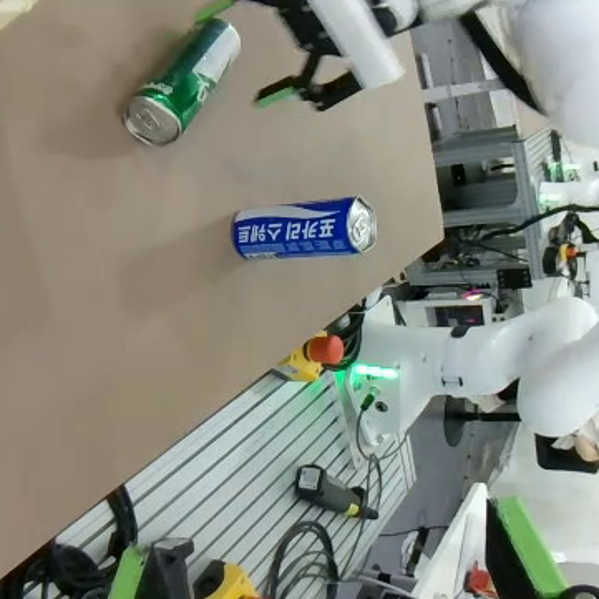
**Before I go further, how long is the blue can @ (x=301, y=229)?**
Roughly 14.1 cm.

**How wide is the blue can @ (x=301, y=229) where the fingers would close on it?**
Roughly 5.3 cm.

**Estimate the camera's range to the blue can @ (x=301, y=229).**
Roughly 53.0 cm.

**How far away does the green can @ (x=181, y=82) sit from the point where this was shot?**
Roughly 41.5 cm.

